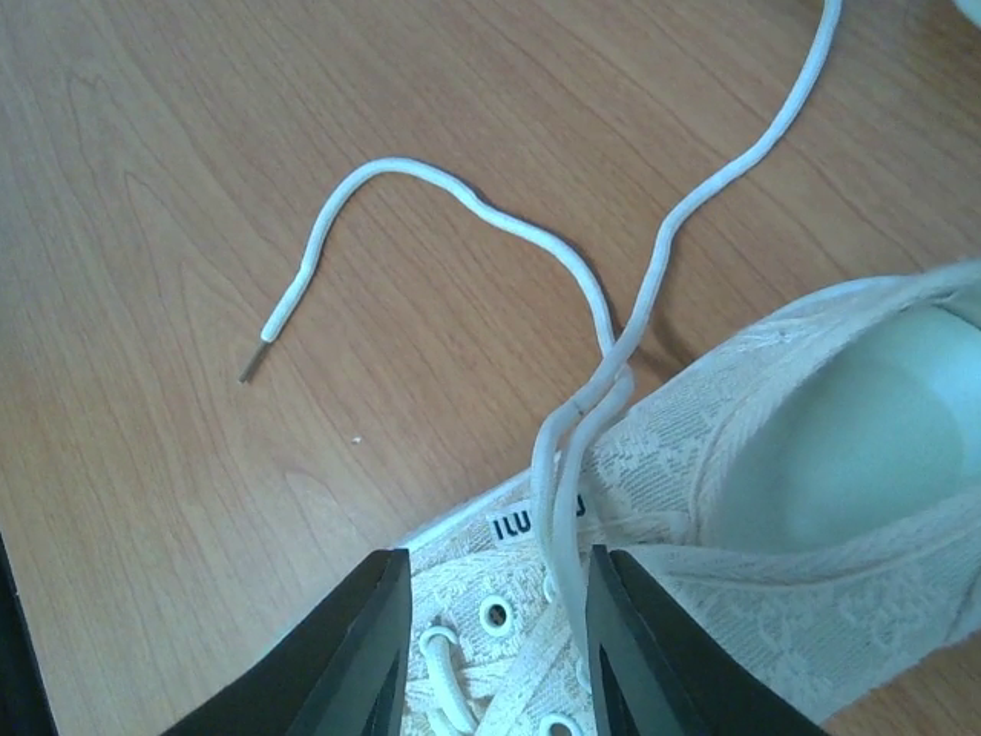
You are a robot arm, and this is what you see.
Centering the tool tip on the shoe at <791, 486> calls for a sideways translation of 0.063 meters right.
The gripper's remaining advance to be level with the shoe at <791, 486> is 0.034 meters.
